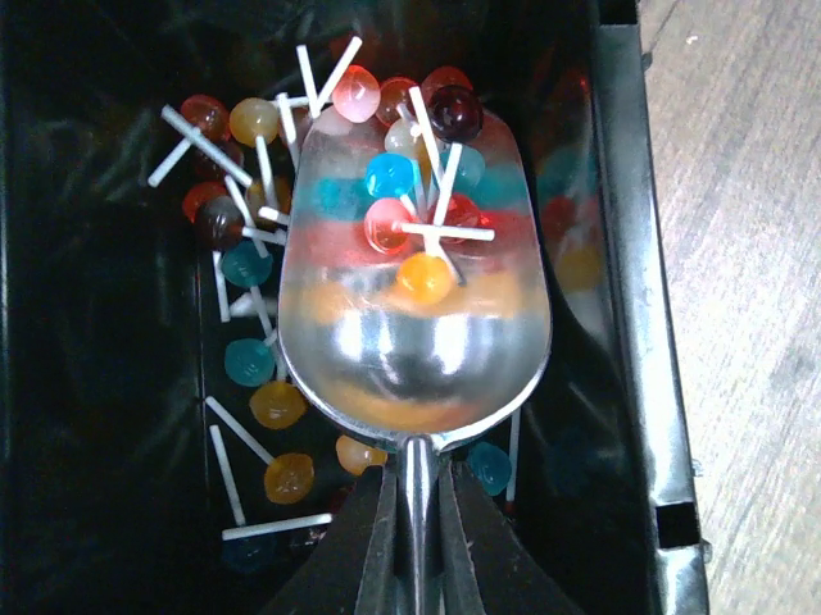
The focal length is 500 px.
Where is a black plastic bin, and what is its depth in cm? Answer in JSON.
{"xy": [116, 509], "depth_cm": 10.5}
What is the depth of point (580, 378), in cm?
10.5
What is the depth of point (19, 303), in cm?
8.4
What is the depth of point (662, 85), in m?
0.167
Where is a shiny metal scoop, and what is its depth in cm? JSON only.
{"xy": [414, 378], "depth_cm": 10.6}
